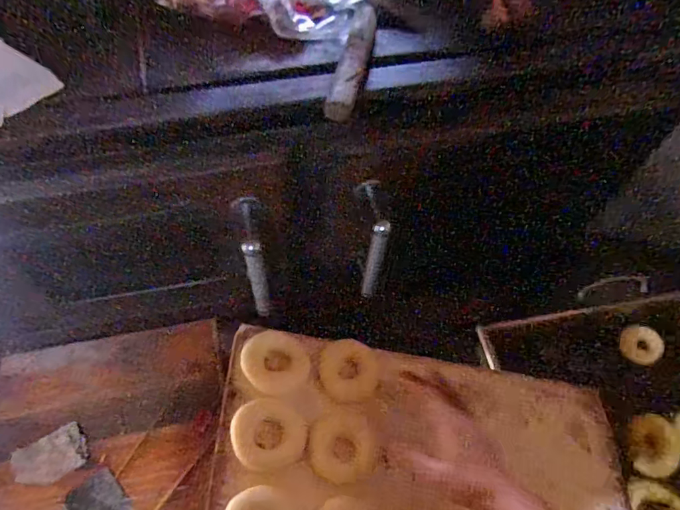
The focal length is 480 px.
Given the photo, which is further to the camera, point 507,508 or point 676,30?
point 676,30

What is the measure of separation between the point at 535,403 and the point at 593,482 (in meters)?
0.129

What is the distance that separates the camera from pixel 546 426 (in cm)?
70.3

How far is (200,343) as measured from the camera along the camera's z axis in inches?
37.78

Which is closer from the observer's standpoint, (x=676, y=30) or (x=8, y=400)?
(x=676, y=30)

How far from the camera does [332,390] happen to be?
604mm

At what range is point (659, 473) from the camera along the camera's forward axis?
757mm

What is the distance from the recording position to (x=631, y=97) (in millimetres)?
735

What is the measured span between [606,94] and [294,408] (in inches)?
25.31

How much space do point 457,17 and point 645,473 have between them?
2.478ft

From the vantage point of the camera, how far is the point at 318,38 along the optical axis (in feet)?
2.074

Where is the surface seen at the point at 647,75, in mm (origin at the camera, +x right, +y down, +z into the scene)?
(436, -251, 720)

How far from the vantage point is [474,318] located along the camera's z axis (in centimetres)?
79.5

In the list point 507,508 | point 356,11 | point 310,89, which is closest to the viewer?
point 507,508

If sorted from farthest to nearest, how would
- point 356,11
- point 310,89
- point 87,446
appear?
point 87,446 → point 310,89 → point 356,11

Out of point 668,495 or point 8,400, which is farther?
point 8,400

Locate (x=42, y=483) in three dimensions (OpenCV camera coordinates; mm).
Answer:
(-546, 422, 824)

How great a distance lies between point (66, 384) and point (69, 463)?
0.145 meters

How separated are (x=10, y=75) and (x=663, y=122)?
2.980 ft

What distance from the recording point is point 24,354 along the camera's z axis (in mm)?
857

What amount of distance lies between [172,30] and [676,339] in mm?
940

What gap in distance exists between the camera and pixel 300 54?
657mm

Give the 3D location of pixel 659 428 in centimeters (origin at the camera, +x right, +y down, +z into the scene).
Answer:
(53.2, 29.4, 79.6)
